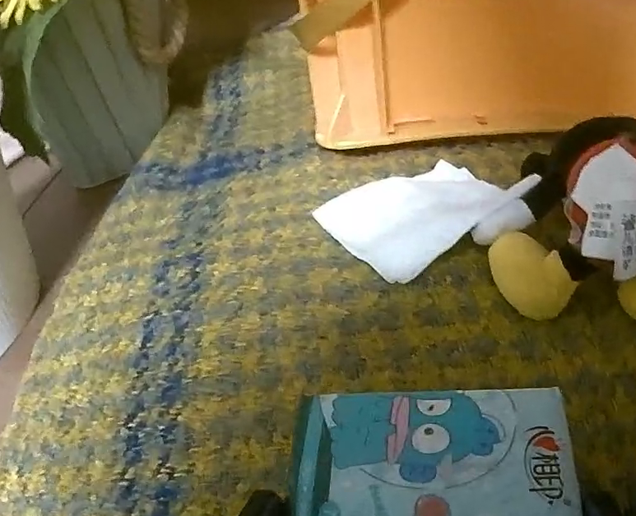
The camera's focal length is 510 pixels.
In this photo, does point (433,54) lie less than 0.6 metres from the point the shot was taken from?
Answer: yes
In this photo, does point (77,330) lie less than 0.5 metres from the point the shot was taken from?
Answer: yes
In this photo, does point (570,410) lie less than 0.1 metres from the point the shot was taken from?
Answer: no
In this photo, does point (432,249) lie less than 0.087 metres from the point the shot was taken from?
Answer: no
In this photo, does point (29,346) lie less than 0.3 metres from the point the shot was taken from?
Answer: yes
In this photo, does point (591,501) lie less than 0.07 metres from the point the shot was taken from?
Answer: no
